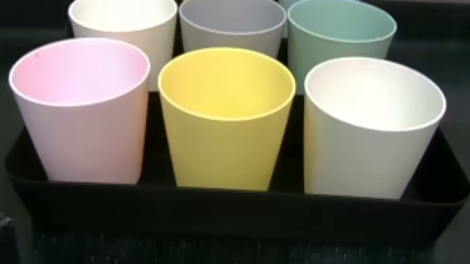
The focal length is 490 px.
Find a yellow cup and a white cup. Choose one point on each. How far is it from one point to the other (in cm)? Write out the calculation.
Yellow cup: pixel (225, 85), depth ≈ 30.4 cm
White cup: pixel (374, 100), depth ≈ 29.8 cm
Gap across the image ≈ 9.1 cm
Depth gap = 30.4 - 29.8 = 0.6 cm
Straight-line distance = √(gap across the image² + depth gap²) = √(9.1² + 0.6²) = 9.1 cm
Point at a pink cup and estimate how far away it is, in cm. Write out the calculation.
Pixel: (76, 79)
Opposite edges: (75, 181), (81, 38)
Size in the image = √((81 - 75)² + (181 - 38)²) = 143 px
Actual size ≈ 8.6 cm
Distance = focal length × actual size / size in the image = 490 × 8.6 / 143 = 29.5 cm
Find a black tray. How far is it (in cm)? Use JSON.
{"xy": [154, 207], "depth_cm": 27.5}
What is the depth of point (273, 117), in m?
0.246
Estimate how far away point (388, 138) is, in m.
0.241
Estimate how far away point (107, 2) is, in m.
0.363
